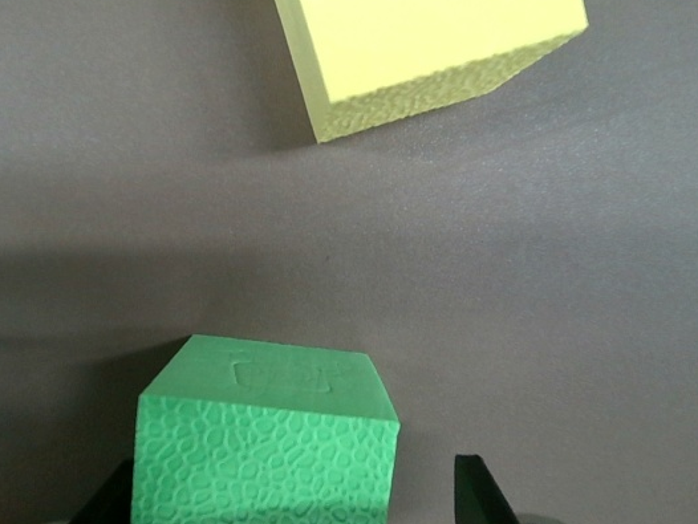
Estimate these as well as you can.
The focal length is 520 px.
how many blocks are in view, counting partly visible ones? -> There are two blocks in view.
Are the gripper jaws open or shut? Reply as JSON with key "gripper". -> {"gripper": "open"}
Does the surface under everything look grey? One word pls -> Yes
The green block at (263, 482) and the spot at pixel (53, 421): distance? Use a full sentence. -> Taking depth into account, the green block at (263, 482) and the spot at pixel (53, 421) are 0.098 meters apart.
